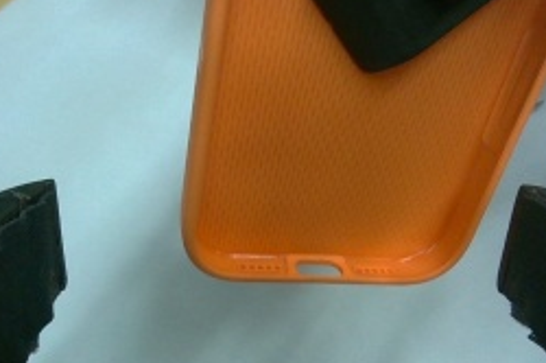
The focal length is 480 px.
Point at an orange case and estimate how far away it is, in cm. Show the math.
Pixel: (346, 160)
Opposite edges: (194, 101), (532, 105)
Size in the image = √((532 − 194)² + (105 − 101)²) = 338 px
Actual size ≈ 7.8 cm
Depth = focal length × actual size / size in the image = 480 × 7.8 / 338 = 11.1 cm
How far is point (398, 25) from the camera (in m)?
0.092
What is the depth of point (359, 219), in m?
0.123
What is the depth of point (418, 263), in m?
0.129
